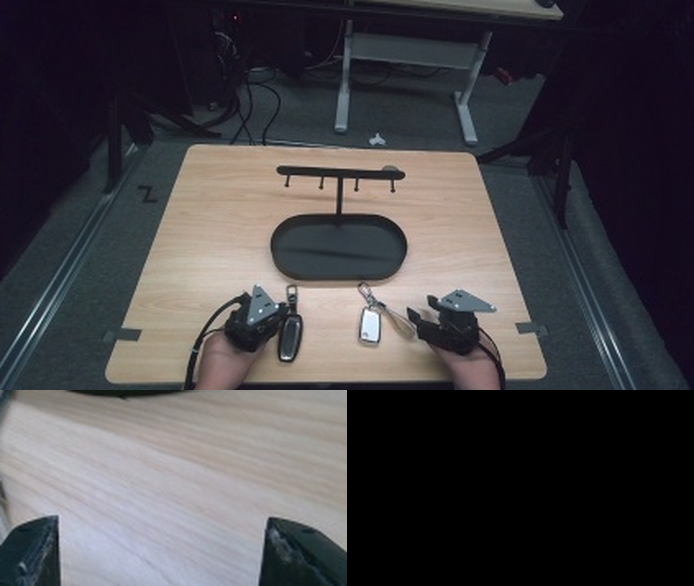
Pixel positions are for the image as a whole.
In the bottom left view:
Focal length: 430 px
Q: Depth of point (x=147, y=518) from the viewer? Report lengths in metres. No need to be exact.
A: approximately 0.14 metres
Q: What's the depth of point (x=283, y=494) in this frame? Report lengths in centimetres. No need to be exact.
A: approximately 15 centimetres
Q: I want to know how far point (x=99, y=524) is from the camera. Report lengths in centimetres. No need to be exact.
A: approximately 14 centimetres
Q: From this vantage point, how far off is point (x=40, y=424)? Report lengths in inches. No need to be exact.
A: approximately 7 inches
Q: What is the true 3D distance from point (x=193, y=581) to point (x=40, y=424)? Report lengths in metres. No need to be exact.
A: approximately 0.09 metres
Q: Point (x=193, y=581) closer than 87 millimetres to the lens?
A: no
